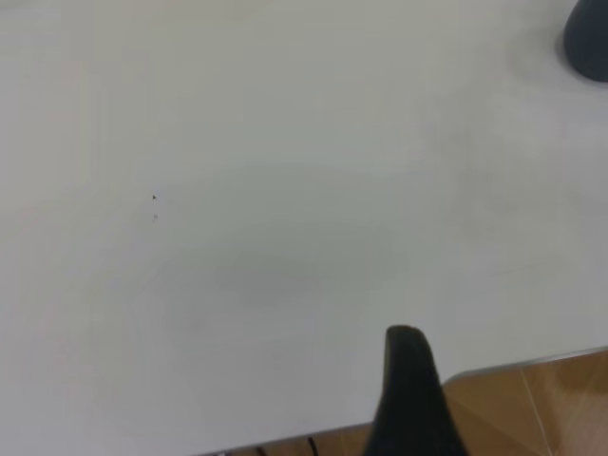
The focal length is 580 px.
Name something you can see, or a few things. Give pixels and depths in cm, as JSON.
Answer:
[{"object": "cup", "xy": [586, 43], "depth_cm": 56.5}]

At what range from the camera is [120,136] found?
0.571m

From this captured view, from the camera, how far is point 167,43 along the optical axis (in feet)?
2.043

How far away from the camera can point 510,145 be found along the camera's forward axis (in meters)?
0.555

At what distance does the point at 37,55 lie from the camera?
0.619 meters

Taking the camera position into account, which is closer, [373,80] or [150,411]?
[150,411]

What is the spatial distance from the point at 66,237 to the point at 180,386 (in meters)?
0.175

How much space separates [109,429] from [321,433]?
16.2 cm

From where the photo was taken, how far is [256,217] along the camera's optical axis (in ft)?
1.733

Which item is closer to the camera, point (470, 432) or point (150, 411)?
point (150, 411)

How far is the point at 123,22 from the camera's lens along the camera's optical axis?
63.7cm

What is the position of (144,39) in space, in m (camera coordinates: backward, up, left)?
(-0.626, 0.209, 0.176)

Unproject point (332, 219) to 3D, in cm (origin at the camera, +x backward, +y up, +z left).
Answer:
(-52.5, 1.4, -2.0)

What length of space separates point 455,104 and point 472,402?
3.834 feet

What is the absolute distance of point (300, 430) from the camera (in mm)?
445

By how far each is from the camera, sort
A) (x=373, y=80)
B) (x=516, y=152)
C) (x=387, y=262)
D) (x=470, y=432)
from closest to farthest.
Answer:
(x=387, y=262) → (x=516, y=152) → (x=373, y=80) → (x=470, y=432)

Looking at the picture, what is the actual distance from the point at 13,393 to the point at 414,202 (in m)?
0.370

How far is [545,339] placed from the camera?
47.2 centimetres
